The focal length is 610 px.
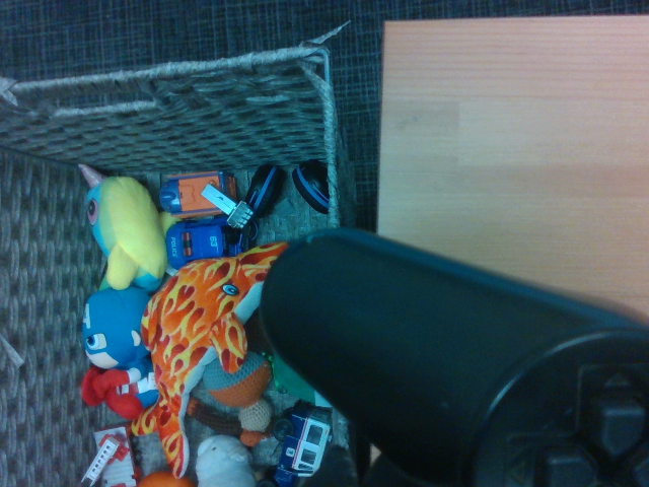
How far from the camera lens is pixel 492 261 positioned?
0.286m

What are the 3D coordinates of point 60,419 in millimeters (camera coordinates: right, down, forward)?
(-309, 213, 723)

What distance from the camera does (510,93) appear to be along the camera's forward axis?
29.1 centimetres

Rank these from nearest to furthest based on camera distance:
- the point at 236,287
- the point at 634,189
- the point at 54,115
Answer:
the point at 634,189 → the point at 54,115 → the point at 236,287

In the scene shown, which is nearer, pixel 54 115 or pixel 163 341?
pixel 54 115

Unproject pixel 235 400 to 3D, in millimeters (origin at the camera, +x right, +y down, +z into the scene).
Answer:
(-105, 190, 719)

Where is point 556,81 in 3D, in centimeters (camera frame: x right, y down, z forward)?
(10.7, -7.3, 28.9)

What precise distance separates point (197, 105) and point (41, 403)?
0.394 m

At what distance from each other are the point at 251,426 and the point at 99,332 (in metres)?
0.210

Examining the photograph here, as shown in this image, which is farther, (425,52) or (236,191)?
(236,191)

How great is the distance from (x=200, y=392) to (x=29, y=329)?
0.208 m

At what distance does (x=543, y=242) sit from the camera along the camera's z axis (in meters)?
0.284

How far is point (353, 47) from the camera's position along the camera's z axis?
781 mm

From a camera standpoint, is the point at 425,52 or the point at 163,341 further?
the point at 163,341

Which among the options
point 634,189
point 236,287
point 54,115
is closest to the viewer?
point 634,189

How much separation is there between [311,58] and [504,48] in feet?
0.595

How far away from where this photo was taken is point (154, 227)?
782 mm

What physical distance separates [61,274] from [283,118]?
357 millimetres

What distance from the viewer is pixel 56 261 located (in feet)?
2.413

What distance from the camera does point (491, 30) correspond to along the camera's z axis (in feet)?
0.970

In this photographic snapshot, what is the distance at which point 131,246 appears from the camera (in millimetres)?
760

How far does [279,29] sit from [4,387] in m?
0.525

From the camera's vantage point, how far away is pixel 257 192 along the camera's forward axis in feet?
2.452
